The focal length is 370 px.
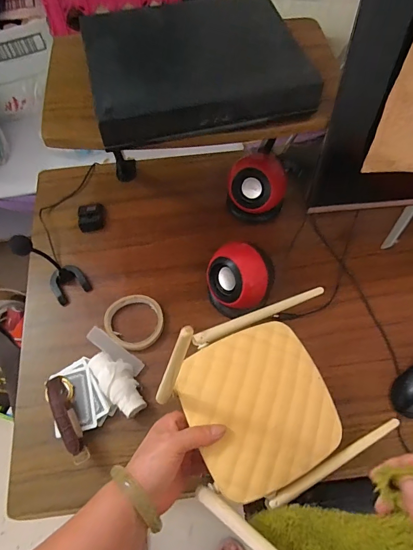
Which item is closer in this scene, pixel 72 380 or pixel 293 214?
pixel 72 380

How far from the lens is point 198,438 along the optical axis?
382 millimetres

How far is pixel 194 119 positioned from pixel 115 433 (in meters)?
0.430

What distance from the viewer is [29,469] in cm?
48.8

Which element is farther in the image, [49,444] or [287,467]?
[49,444]

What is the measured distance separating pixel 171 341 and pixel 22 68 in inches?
33.20

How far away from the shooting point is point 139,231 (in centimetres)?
67.4

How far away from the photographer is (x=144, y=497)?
0.351m

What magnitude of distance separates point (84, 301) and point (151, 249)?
0.143 meters

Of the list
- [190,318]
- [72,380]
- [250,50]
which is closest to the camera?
[250,50]

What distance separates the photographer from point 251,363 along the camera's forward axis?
435 millimetres

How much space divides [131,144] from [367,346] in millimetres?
452

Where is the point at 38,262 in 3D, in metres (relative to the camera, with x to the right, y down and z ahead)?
(-0.286, -0.021, 0.632)

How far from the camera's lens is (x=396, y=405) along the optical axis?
0.537 m

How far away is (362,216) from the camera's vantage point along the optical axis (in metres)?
0.662

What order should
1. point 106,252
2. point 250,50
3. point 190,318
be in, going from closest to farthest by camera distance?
1. point 250,50
2. point 190,318
3. point 106,252

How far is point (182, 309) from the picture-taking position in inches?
23.92

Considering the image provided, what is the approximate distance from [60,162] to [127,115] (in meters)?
0.585

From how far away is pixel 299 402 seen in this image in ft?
1.411

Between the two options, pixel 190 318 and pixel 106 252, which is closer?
pixel 190 318

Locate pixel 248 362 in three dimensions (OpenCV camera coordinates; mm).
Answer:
(49, 102, 435)

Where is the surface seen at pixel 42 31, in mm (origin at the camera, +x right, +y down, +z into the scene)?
(-396, -590, 915)

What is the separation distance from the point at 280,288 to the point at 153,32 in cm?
40.1
